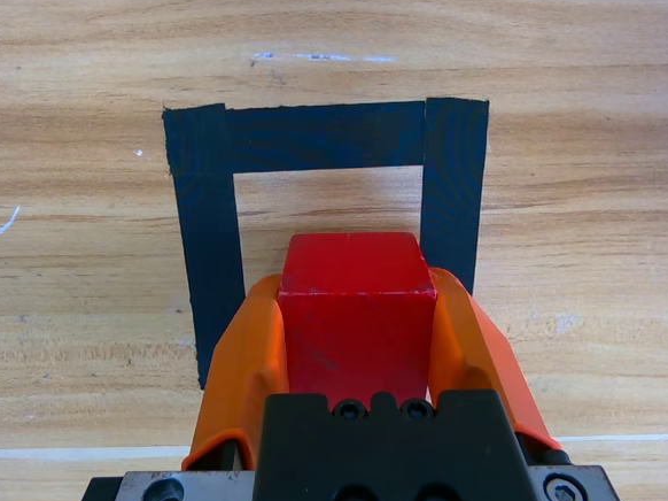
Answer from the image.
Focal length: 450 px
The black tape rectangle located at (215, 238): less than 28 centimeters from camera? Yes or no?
yes
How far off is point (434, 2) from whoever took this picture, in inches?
approximately 5.3 inches
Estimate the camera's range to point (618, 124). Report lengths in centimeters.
approximately 14.6 centimeters
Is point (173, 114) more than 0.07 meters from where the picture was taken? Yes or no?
yes
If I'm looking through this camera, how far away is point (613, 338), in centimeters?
approximately 16.9 centimeters
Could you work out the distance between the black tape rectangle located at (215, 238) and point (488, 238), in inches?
approximately 3.7 inches
